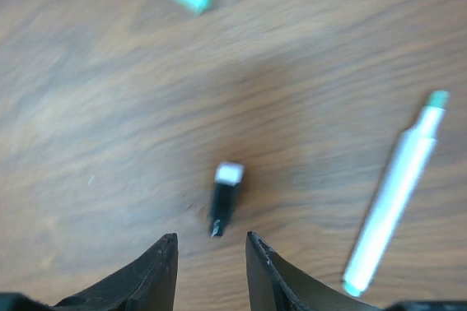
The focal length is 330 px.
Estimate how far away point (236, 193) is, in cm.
17.4
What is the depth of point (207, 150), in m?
0.177
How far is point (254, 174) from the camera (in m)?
0.178
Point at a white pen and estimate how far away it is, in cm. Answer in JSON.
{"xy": [416, 143], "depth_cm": 15.5}
